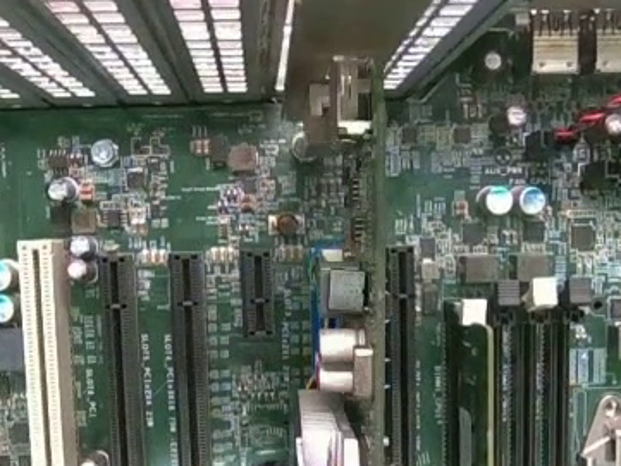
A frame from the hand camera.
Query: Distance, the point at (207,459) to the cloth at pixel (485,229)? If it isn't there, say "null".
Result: null
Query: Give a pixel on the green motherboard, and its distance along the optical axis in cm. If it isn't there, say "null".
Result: (222,198), 20.0 cm
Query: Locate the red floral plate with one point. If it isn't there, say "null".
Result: null
